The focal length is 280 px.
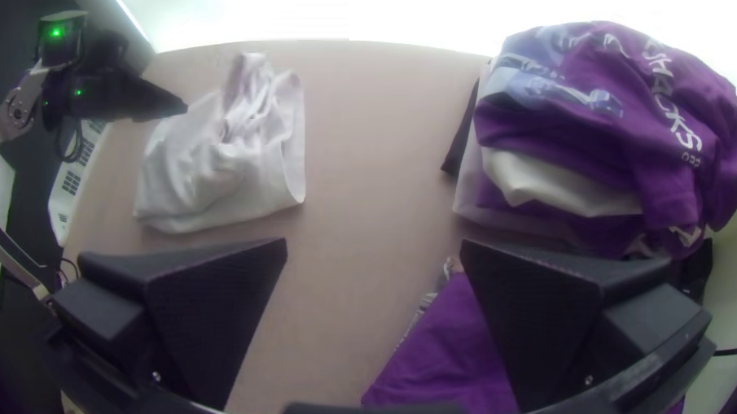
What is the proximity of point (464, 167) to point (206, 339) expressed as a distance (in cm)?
25.0

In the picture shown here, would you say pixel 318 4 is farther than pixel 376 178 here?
Yes

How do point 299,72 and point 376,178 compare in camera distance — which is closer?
point 376,178

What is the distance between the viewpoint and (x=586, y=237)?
0.641 feet

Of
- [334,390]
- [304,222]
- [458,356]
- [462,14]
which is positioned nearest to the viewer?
[458,356]

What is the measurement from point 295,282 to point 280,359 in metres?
0.09

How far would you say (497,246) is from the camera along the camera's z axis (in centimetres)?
8.1

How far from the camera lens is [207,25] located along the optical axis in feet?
1.93

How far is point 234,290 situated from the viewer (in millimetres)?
72

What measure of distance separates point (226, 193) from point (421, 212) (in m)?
0.22

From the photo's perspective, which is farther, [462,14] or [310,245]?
[462,14]

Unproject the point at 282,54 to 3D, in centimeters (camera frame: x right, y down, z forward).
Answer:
(-15.2, -25.7, 41.3)

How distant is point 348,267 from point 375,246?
0.114ft

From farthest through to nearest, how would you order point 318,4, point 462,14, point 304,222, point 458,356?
point 318,4
point 462,14
point 304,222
point 458,356

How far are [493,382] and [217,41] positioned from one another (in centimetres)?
76.6

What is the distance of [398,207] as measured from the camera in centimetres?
29.1

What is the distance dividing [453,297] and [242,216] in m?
0.25

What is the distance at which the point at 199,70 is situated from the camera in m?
0.47

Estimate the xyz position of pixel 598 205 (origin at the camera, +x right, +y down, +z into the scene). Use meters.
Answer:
(0.167, 0.005, 0.153)

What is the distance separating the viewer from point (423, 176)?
29.6 centimetres

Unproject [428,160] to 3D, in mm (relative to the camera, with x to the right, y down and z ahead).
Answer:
(66, -51, 301)

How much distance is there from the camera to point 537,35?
0.585ft

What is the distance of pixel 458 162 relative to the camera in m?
0.28
